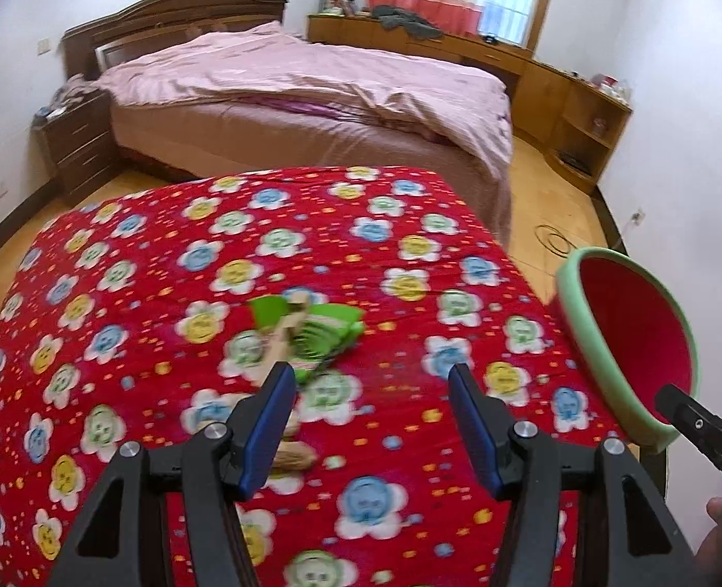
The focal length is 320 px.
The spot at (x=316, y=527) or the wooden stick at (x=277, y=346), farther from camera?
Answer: The wooden stick at (x=277, y=346).
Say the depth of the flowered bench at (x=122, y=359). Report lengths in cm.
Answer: 17.6 cm.
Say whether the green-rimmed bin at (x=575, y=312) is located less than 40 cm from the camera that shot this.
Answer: Yes.
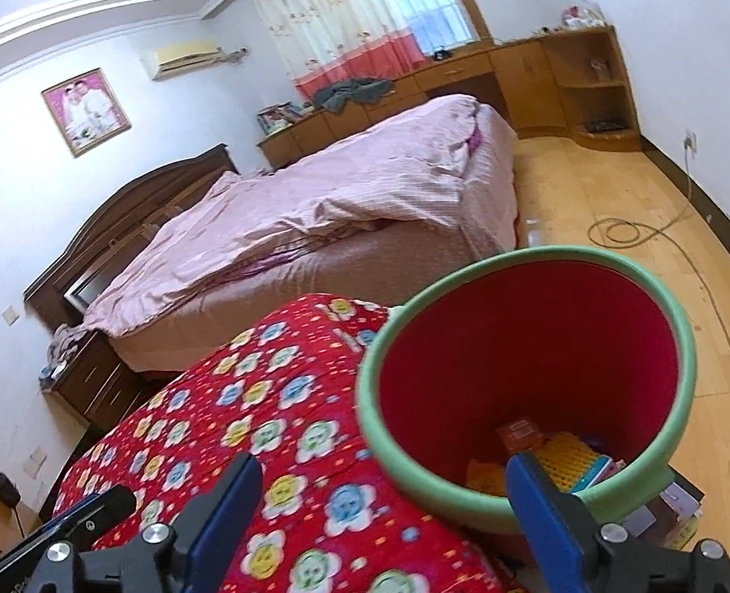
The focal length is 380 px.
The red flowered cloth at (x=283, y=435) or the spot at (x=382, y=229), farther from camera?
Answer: The spot at (x=382, y=229).
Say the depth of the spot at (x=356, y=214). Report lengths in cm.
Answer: 88.1 cm.
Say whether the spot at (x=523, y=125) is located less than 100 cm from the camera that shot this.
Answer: No.
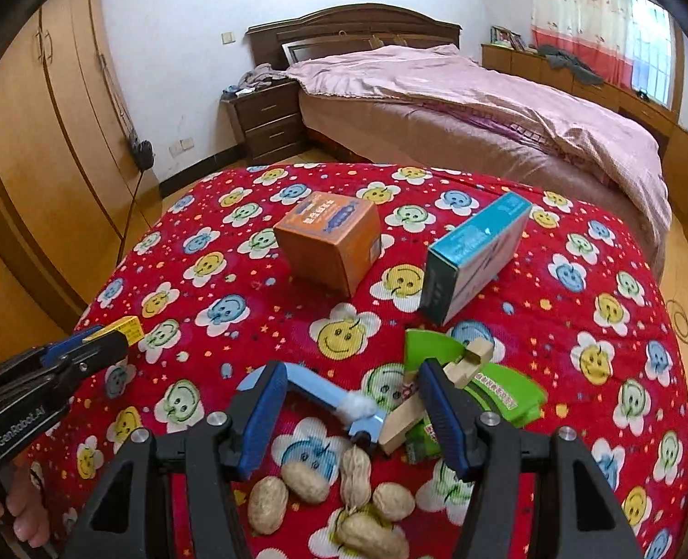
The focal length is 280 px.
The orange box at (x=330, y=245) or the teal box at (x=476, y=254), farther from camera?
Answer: The orange box.
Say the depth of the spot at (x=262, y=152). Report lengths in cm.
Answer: 160.3 cm.
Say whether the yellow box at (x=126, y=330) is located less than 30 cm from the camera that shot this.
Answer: Yes.
